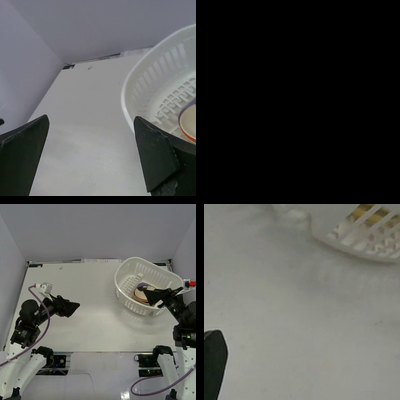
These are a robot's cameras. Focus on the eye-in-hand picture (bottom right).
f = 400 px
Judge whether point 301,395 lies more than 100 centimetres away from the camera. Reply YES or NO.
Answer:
NO
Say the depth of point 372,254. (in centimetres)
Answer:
58.6 centimetres
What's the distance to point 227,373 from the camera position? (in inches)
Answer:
17.2 inches
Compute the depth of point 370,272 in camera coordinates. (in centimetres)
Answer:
60.2 centimetres
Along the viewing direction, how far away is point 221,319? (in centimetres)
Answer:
46.0 centimetres
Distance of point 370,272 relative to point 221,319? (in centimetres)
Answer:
24.8 centimetres
